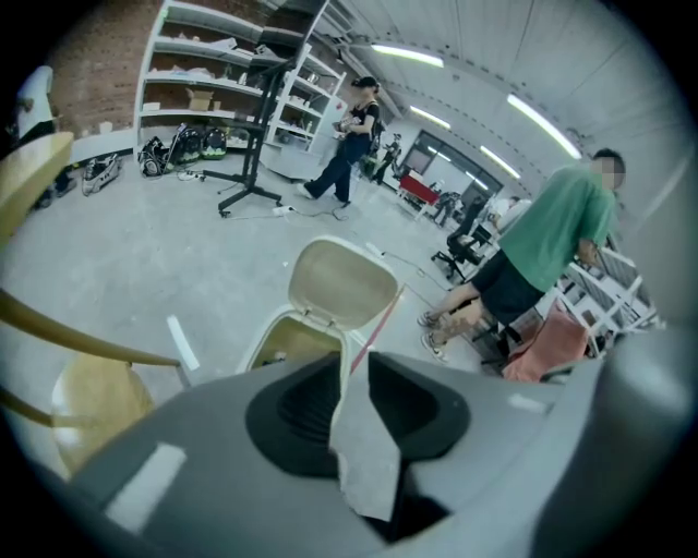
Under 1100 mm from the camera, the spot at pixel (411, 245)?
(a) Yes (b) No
(b)
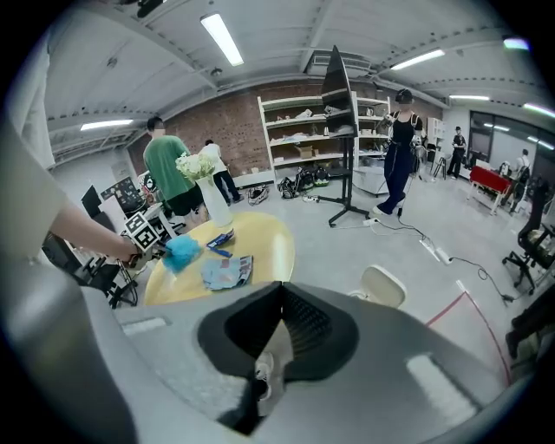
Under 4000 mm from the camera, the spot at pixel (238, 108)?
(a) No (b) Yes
(b)
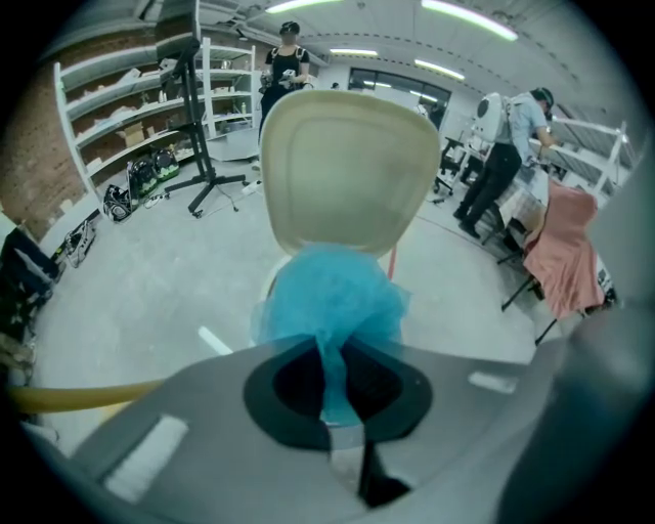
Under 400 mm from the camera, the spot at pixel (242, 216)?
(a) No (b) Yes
(a)
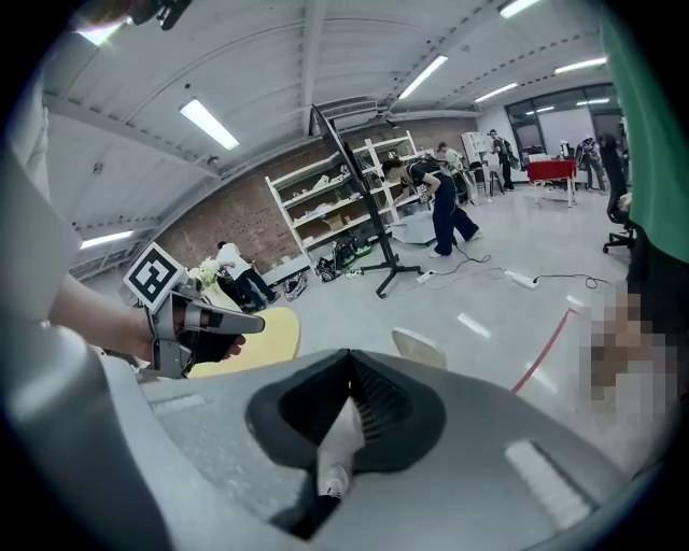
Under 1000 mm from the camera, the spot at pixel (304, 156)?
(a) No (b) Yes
(a)
